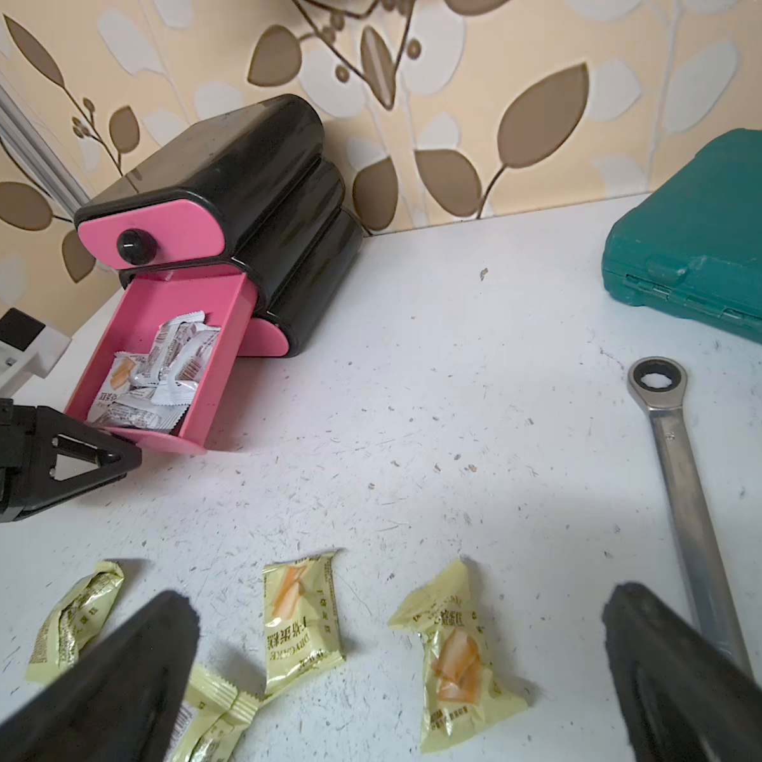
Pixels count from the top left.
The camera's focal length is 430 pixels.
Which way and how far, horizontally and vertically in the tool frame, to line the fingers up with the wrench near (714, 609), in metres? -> right 0.161 m; down 0.107 m
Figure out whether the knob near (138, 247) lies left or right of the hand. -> left
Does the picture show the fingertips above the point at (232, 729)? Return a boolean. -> true
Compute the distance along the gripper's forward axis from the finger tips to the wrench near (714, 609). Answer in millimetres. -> 81 mm
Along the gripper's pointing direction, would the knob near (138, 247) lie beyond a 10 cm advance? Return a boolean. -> true
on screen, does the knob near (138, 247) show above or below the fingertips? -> above
